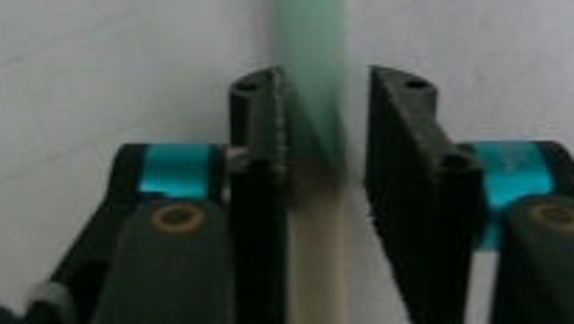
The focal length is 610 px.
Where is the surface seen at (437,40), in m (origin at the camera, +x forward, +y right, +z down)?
(0.113, 0.028, -0.023)

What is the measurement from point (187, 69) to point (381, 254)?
0.047 m

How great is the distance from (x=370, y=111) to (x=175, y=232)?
40mm

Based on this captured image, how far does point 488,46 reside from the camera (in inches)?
4.44

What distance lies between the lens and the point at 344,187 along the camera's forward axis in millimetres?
97

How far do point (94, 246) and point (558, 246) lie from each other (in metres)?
0.051

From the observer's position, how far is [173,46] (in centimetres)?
11.0

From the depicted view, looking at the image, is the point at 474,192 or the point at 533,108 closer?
the point at 474,192

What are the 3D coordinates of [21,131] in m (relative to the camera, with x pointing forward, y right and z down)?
(0.109, -0.048, -0.006)

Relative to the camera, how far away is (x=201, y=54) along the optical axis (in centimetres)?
11.1

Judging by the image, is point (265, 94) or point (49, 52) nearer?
point (265, 94)

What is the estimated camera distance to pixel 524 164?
77mm

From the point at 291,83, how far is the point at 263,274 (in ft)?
0.122

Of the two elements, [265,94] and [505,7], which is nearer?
[265,94]

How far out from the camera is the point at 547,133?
0.372ft

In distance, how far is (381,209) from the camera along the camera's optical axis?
0.091 m

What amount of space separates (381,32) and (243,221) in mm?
55

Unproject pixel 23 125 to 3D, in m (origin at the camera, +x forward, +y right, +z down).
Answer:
(0.109, -0.048, -0.007)

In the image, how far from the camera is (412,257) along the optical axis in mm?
80

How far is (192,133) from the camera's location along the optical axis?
111 millimetres

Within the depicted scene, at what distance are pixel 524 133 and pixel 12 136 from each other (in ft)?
0.306
